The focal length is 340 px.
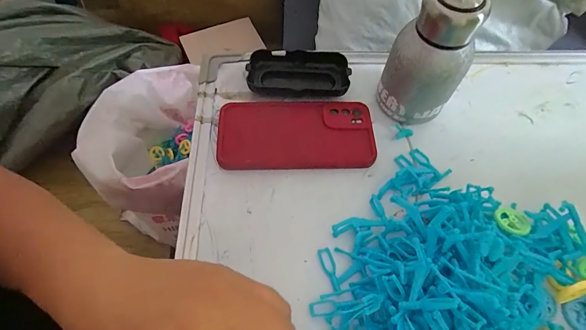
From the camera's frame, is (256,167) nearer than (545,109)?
Yes

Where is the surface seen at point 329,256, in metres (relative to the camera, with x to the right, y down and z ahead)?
(0.032, 0.081, 0.297)

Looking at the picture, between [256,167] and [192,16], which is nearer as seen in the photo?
[256,167]

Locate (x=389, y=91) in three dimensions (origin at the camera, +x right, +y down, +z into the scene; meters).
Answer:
(0.099, -0.076, 0.345)

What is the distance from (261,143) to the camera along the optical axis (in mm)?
344

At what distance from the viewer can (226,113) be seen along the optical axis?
355mm

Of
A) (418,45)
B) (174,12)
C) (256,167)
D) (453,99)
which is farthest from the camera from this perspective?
(174,12)

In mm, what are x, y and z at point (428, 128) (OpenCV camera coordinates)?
(147, -39, 365)

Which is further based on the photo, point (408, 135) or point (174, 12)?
point (174, 12)

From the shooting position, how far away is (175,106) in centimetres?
66.3

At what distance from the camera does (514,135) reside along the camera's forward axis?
36.7 cm

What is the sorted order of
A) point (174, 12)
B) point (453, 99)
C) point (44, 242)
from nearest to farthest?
point (44, 242)
point (453, 99)
point (174, 12)

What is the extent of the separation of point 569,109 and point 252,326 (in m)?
0.419

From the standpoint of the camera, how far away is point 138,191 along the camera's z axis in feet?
1.561

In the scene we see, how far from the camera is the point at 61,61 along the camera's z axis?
884 mm

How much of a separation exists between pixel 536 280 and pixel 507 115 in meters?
0.187

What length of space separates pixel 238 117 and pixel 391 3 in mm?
358

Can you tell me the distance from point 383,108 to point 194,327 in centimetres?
28.1

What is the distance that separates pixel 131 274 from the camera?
214mm

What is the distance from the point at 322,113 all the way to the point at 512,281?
223mm

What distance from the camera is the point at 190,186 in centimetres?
31.9

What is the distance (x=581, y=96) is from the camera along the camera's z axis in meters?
0.395

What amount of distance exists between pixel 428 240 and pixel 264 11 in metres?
0.986
